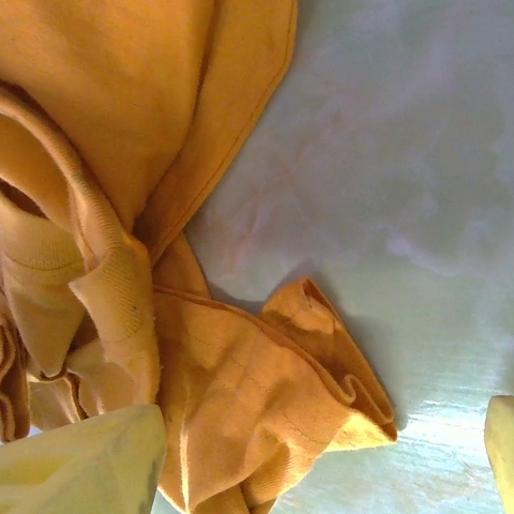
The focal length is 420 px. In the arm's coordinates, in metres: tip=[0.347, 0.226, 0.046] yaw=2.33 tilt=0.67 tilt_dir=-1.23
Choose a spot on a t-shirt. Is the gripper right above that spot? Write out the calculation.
T-shirt: at (283, 396)
Where the gripper would land: (389, 368)
Offset right in the picture ≈ -0.026 m
Offset up in the picture ≈ -0.008 m
Picture right, in the arm's axes = (cos(yaw), sin(yaw)) = (cos(2.33), sin(2.33)) = (-0.688, 0.725)
Picture up, in the arm's axes = (-sin(yaw), cos(yaw)) = (-0.725, -0.688)
Move = offset right × picture right + offset up × picture up = -0.026 × (-0.688, 0.725) + (-0.008) × (-0.725, -0.688) = (0.024, -0.013) m
New position = tip + move = (0.347, 0.226) + (0.024, -0.013) = (0.371, 0.213) m
Length of the move = √(0.024² + (-0.013)²) = 0.027 m
Lined up (within 0.02 m)? 0.027 ≥ 0.02, so no
